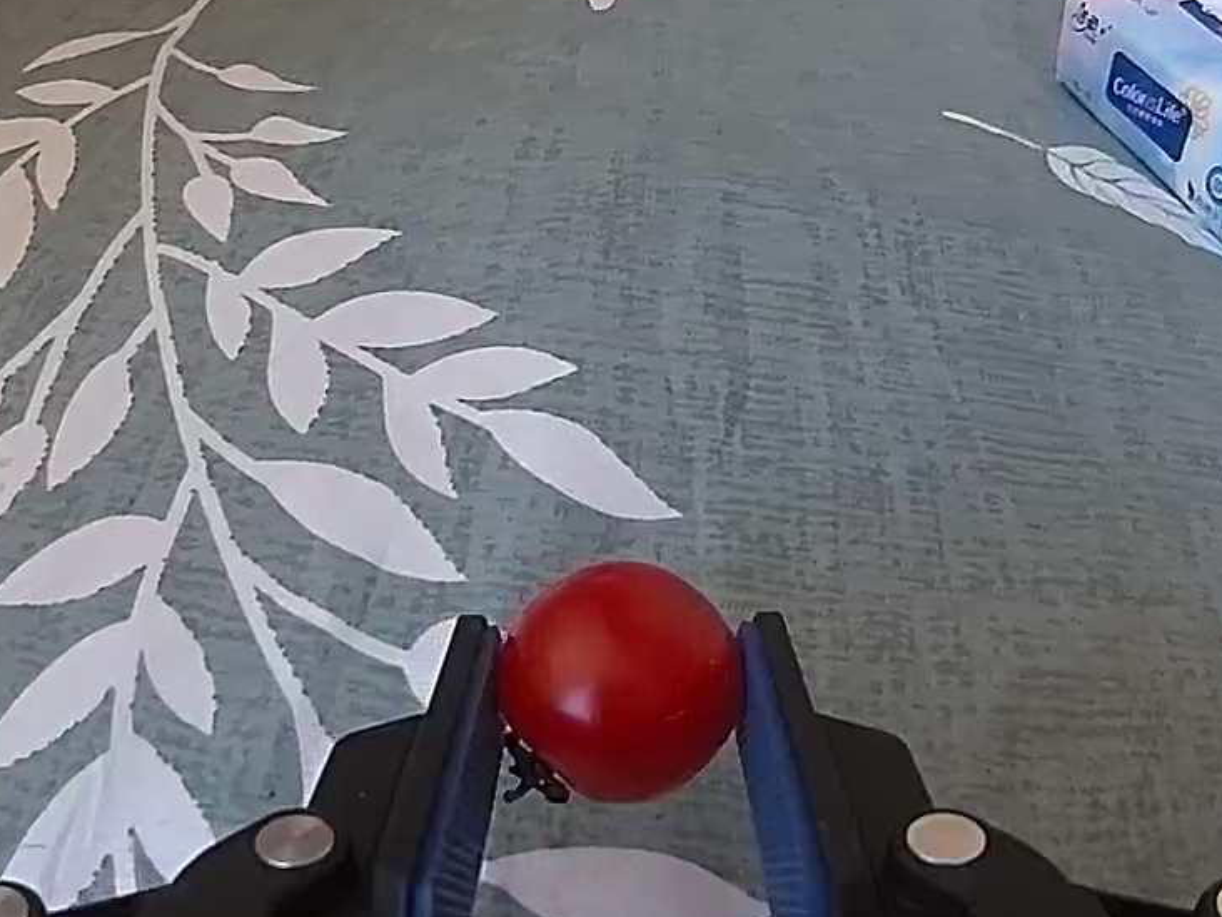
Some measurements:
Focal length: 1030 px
How wide is the red tomato at <615, 670>, for grasping purposes?
1.0 inches
camera to the tissue box distance pls
11.3 inches
Find the depth of the red tomato at <615, 670>.
4.2 inches
